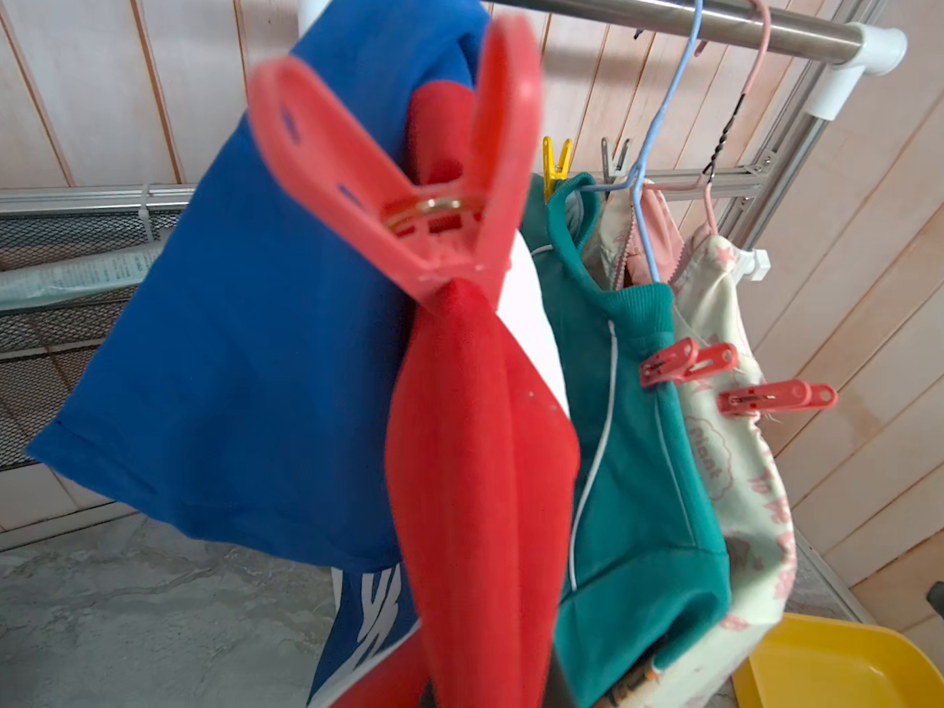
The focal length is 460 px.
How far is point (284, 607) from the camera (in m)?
0.51
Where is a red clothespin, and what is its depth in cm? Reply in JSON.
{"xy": [680, 364], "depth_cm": 22.0}
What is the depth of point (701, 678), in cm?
25.5
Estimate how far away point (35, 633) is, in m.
0.45
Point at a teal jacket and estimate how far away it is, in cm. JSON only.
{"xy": [649, 596], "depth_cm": 22.2}
